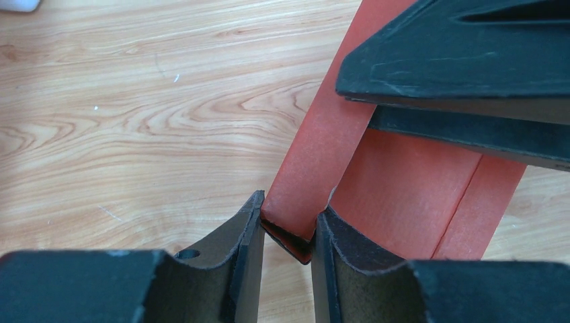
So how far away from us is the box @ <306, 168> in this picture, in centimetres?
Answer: Close to 11.8 centimetres.
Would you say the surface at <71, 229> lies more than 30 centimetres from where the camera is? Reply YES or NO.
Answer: NO
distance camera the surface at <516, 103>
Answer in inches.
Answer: The depth is 2.5 inches.
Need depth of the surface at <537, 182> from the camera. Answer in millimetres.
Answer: Around 196 millimetres.
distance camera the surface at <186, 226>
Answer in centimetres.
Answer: 19.1 centimetres or so.
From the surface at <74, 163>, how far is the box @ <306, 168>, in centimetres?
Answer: I'd say 18.3 centimetres.
